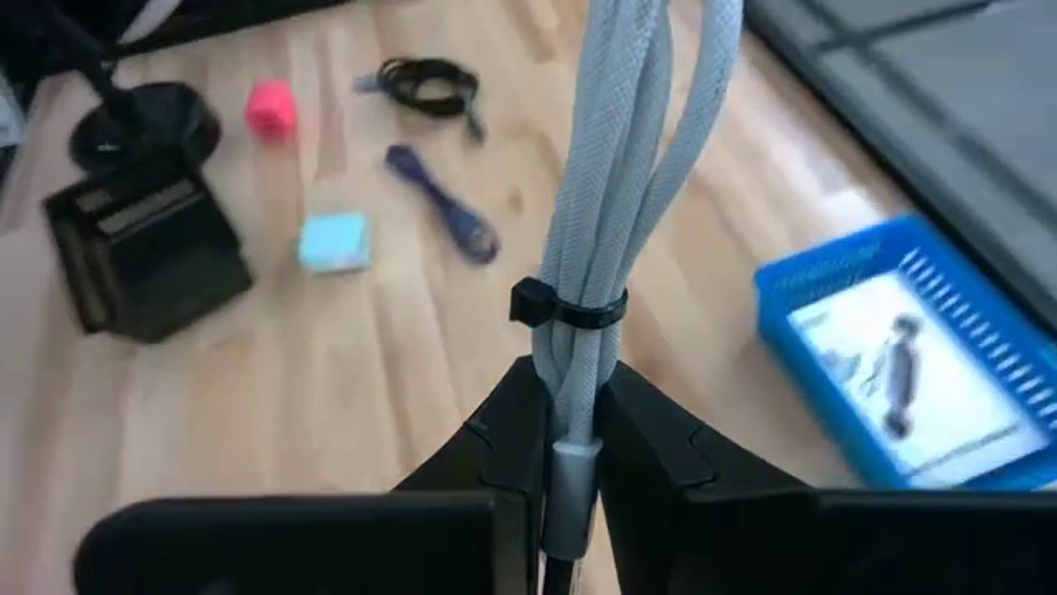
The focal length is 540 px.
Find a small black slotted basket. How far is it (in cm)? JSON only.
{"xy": [149, 245], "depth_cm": 43.4}
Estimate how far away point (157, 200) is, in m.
0.447
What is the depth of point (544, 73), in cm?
51.4
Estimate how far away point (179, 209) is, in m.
0.452
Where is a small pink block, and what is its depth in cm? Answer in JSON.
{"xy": [273, 104], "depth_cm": 47.6}
